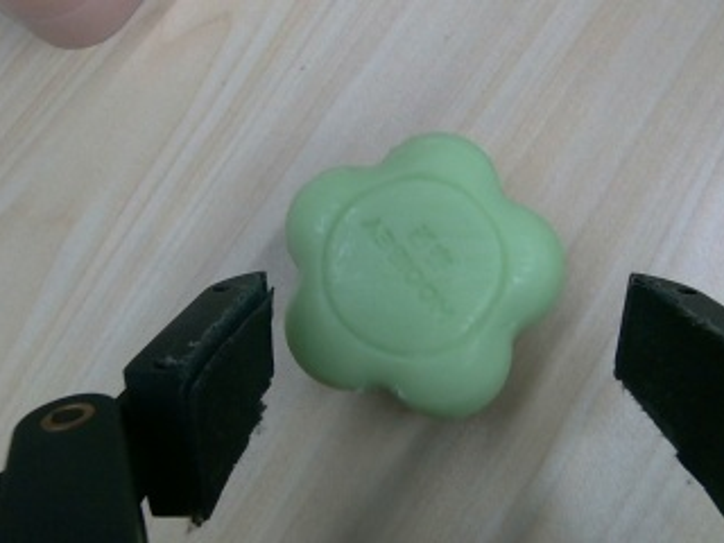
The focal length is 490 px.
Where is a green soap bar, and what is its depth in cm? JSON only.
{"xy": [431, 265], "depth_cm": 10.4}
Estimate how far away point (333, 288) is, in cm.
10.4
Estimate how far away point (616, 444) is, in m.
0.13
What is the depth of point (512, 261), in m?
0.10
